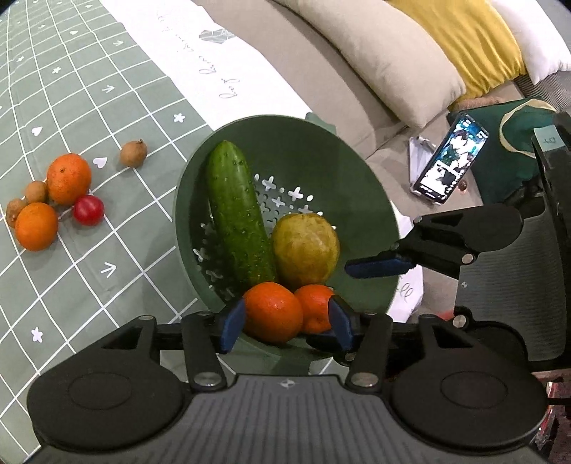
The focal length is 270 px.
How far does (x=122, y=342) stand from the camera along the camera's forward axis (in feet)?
0.246

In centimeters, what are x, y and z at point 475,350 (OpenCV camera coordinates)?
(5.8, 3.5, 6.1)

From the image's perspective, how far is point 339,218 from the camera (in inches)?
11.30

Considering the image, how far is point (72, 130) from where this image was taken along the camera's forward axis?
0.199m

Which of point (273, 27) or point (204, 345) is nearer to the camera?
point (204, 345)

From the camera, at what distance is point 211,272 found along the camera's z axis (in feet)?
0.749

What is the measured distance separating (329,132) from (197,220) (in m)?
0.144

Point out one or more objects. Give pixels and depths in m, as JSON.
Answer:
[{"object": "lit phone", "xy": [449, 161], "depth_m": 0.353}, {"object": "green colander", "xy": [302, 139], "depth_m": 0.239}, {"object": "cucumber", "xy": [235, 213], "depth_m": 0.192}, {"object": "beige sofa", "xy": [339, 81], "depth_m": 0.408}, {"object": "yellow-green fruit", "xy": [307, 246], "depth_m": 0.215}, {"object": "checked tablecloth", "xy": [90, 268], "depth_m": 0.184}]

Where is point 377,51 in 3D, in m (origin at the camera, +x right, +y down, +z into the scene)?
(0.162, -0.333, 0.370)

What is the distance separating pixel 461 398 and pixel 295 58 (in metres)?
0.478

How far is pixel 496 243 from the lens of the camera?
0.116m

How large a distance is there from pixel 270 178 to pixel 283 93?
15.7cm

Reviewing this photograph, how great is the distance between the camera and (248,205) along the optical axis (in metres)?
0.196

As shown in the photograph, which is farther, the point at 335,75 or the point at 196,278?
the point at 335,75

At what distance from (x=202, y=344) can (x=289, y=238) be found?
149 millimetres

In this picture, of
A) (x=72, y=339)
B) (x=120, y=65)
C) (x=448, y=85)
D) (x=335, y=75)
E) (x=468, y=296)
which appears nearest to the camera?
(x=468, y=296)

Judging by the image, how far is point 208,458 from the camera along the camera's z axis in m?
0.035

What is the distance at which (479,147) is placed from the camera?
0.327 m
